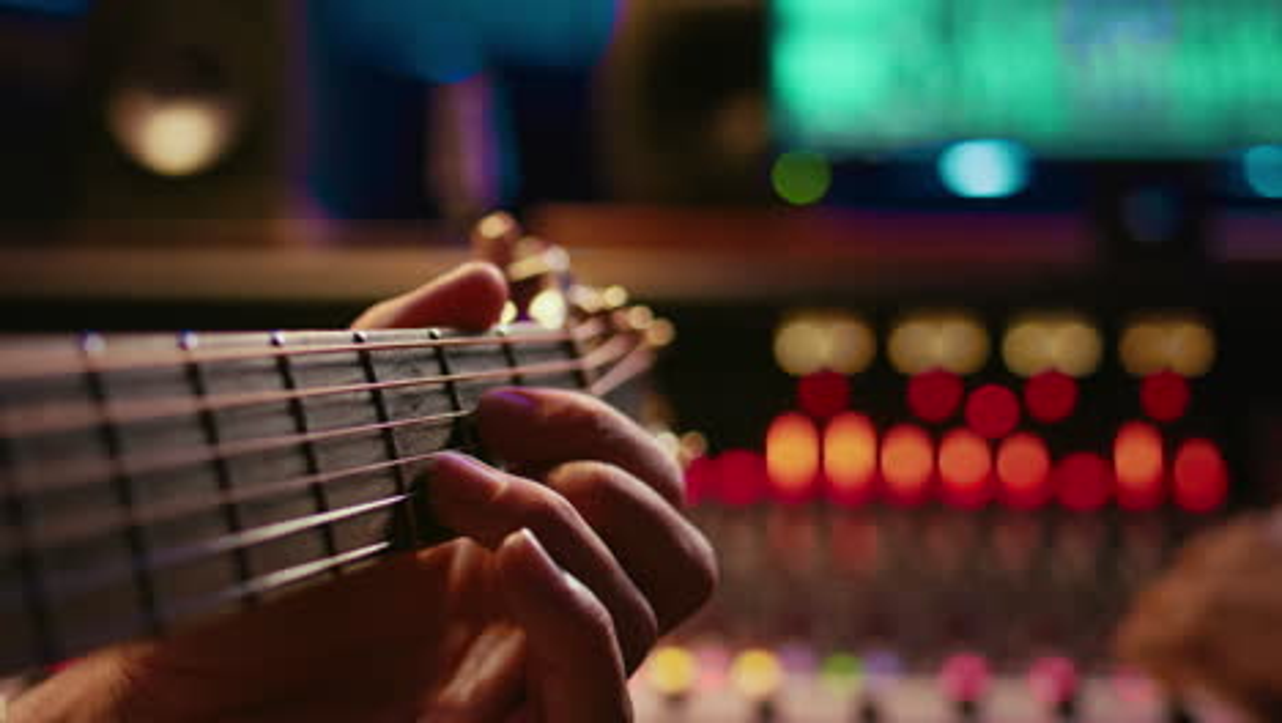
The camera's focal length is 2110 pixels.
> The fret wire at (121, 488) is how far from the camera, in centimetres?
32.9
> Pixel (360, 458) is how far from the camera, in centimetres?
36.4
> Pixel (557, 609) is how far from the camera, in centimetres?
38.7
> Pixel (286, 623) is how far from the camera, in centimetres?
43.6
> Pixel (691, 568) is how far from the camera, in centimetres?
42.3
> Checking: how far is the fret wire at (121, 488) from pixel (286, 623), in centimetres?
11.2
